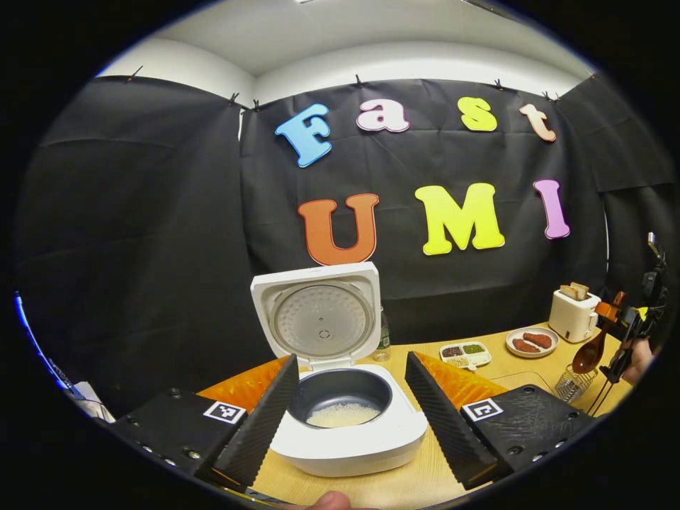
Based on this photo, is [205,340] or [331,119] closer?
[205,340]

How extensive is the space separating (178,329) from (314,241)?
2.057 feet

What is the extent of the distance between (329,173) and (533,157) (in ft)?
2.96

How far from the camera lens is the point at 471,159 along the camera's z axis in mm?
700

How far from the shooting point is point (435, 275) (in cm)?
74.9

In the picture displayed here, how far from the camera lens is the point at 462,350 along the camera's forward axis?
22.25 inches

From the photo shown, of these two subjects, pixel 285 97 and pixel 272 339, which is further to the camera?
pixel 285 97

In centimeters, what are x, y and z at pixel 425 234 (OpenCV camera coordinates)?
(30.4, -8.3, 76.5)

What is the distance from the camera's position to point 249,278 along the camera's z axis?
85.6 centimetres

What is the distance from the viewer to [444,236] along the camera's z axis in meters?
0.74

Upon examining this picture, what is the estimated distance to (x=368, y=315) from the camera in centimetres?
40.2

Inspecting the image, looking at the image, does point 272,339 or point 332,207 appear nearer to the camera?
point 272,339

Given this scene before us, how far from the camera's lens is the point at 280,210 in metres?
0.87

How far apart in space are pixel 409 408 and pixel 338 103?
1211 mm

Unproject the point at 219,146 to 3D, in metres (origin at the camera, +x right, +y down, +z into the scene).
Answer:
(-0.523, -0.522, 0.762)

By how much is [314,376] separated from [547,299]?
3.131 feet

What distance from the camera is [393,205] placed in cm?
78.9
